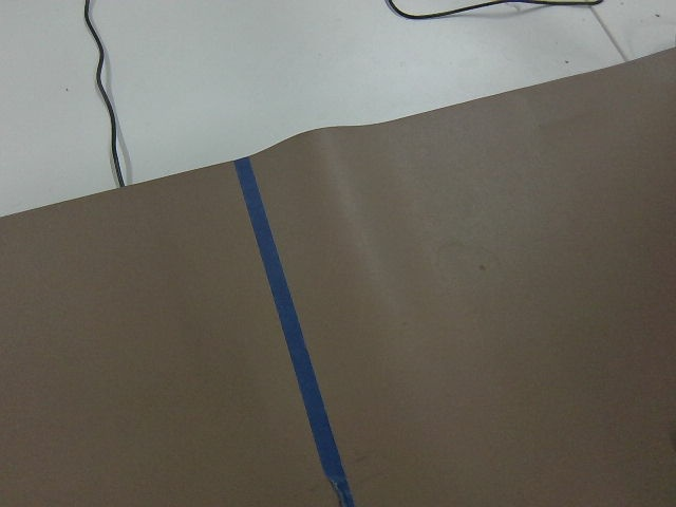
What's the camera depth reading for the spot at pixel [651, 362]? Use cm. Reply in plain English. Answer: I'd say 28.3 cm.
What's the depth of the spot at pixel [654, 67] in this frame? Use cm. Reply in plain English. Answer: About 36.3 cm from the camera.
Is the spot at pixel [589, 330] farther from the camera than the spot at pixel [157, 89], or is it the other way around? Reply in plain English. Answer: The spot at pixel [157, 89] is the more distant one.
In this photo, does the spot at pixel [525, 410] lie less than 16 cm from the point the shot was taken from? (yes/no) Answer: No
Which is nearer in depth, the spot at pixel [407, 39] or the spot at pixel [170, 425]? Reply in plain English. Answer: It looks like the spot at pixel [170, 425] is nearer.
